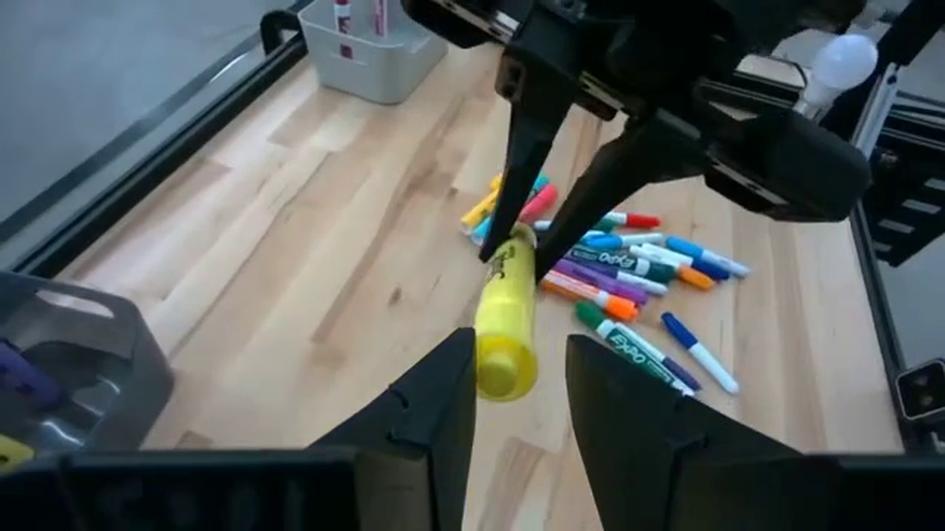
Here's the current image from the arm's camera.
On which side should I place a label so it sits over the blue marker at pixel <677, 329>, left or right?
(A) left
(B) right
B
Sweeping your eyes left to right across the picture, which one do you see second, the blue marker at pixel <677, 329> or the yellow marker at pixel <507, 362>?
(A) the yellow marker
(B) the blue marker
B
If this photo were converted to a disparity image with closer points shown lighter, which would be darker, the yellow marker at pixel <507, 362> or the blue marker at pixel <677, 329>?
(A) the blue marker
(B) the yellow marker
A
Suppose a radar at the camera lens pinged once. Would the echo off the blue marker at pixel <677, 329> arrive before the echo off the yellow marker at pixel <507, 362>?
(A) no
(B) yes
A
